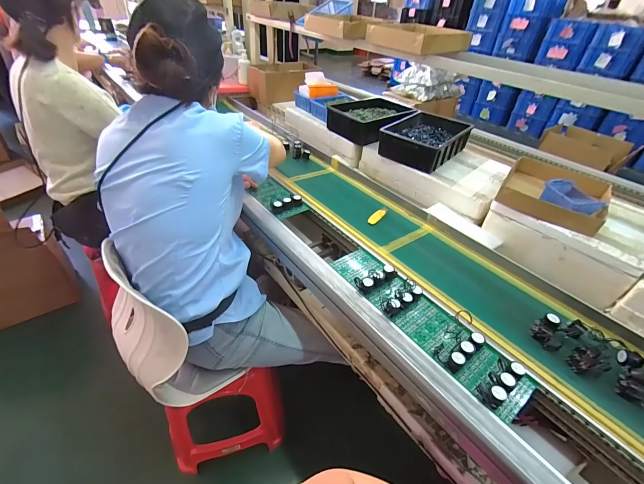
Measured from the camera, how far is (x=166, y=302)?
637 mm

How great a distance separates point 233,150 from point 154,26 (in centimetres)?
22.5

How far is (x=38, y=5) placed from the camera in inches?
28.81

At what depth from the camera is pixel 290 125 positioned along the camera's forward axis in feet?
4.321

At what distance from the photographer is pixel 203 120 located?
58.3 centimetres

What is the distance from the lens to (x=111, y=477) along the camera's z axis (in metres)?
1.320

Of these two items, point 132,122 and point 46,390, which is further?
point 46,390

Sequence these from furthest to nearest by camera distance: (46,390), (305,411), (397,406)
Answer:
(46,390) → (305,411) → (397,406)

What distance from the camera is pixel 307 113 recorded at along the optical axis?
123.3cm

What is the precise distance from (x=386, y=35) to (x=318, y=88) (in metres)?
0.452

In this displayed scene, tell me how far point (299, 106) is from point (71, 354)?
56.03 inches

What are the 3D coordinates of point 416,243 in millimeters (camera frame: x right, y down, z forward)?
(226, 3, 750)

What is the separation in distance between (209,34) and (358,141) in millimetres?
560

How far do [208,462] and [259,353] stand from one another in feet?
1.697

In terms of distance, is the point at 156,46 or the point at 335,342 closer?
the point at 156,46

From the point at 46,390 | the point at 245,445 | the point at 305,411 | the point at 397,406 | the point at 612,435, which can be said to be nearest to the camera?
the point at 612,435

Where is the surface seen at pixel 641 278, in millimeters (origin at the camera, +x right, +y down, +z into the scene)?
(626, 71, 610)

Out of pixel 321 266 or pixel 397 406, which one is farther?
pixel 321 266

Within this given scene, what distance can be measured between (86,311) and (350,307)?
137.9cm

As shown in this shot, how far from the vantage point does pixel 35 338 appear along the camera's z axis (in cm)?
130.5

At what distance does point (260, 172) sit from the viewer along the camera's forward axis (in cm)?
71.8

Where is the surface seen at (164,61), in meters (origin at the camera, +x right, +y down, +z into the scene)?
(-0.265, -0.303, 0.524)

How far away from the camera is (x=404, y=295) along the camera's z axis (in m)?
0.588
